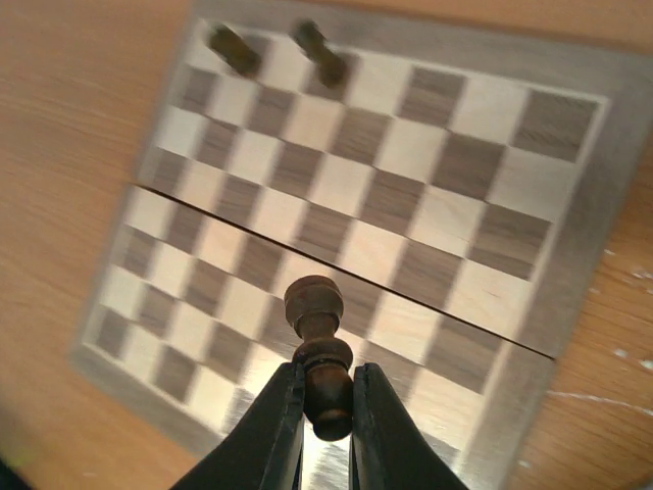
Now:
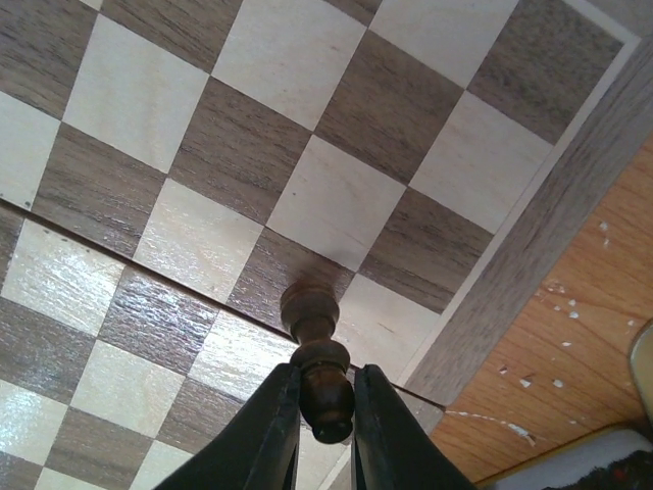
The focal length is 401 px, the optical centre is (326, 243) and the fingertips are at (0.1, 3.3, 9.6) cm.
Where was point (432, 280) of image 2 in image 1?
[516, 257]
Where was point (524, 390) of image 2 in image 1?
[650, 372]
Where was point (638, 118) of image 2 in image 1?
[628, 139]
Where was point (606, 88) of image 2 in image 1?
[597, 126]
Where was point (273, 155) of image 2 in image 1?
[408, 199]
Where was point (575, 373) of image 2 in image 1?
out of view
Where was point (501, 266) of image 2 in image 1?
[563, 242]
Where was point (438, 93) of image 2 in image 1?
[492, 151]
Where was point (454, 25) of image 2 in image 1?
[493, 118]
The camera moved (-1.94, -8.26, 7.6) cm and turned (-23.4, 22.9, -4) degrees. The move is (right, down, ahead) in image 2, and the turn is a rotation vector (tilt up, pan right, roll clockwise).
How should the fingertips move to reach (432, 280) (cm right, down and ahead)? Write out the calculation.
Match in image 1: (516, 257)
Lens distortion: small
Corrected for the turn = (516, 257) rotated by (23.4, -22.9, 4) degrees = (352, 99)
Shift in y = 99 − 280 = -181 px
Pixels from centre = 99 − 243 = -144 px
Depth = (focal length × move down − pixels from centre × move ahead) / shift = (401 × (-8.26) − (-144) × 7.6) / (-181) = (-3312.26 − (-1094.4)) / (-181) = -2217.86 / (-181) = 12.3 cm
Right of the camera = (x − centre x) × depth / focal length = (432 − 326) × 12.3 / 401 = 3.3 cm
Down from the camera = (y − centre y) × depth / focal length = (280 − 243) × 12.3 / 401 = 1.1 cm
From the fingertips = (right, down, depth) − fingertips = (3.3, 1.1, 12.3) − (0.1, 3.3, 9.6) = (3.2, -2.2, 2.7) cm
Would the fingertips close on that exact spot? no
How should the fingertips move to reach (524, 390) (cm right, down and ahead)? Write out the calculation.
Match in image 1: (650, 372)
Lens distortion: small
Corrected for the turn = (650, 372) rotated by (23.4, -22.9, 4) degrees = (430, 207)
Shift in y = 207 − 390 = -183 px
Pixels from centre = 207 − 243 = -36 px
Depth = (focal length × move down − pixels from centre × move ahead) / shift = (401 × (-8.26) − (-36) × 7.6) / (-183) = (-3312.26 − (-273.6)) / (-183) = -3038.66 / (-183) = 16.6 cm
Right of the camera ≈ 8.3 cm
Down from the camera ≈ 6.2 cm
From the fingertips = (right, down, depth) − fingertips = (8.3, 6.2, 16.6) − (0.1, 3.3, 9.6) = (8.2, 2.9, 7.0) cm
Would the fingertips close on that exact spot? no
